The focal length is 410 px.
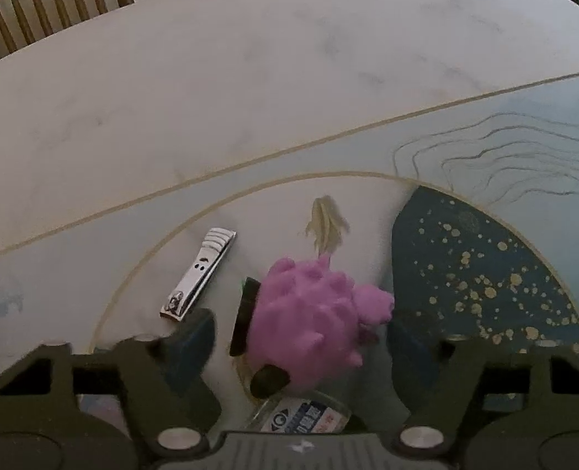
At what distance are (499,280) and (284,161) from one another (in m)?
0.136

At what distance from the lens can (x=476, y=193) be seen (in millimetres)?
214

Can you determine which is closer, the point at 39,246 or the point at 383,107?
the point at 39,246

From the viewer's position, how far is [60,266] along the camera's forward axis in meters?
0.212

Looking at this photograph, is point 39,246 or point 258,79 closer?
point 39,246

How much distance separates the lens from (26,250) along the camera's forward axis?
0.221 metres

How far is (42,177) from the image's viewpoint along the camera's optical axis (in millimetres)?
253

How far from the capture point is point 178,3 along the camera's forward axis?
376 mm

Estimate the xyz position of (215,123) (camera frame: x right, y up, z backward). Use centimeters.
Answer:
(-4.9, 7.3, -26.2)

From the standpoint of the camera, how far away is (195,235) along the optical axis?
0.709ft

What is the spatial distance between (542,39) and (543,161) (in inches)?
6.81

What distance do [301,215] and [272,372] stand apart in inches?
3.86

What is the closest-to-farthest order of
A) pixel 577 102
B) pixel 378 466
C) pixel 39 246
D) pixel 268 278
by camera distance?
pixel 378 466 < pixel 268 278 < pixel 39 246 < pixel 577 102

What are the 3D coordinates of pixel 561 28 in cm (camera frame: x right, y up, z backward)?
(27.5, 20.6, -31.2)

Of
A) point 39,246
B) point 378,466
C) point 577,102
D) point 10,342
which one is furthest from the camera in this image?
point 577,102

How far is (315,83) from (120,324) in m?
0.201

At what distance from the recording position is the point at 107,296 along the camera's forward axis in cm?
20.0

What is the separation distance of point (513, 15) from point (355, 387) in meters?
0.379

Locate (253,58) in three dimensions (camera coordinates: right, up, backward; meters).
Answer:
(-0.029, 0.137, -0.301)

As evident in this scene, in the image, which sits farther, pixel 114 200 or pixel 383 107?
pixel 383 107

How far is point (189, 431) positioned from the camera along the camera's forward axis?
0.062 meters

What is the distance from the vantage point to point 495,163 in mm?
225
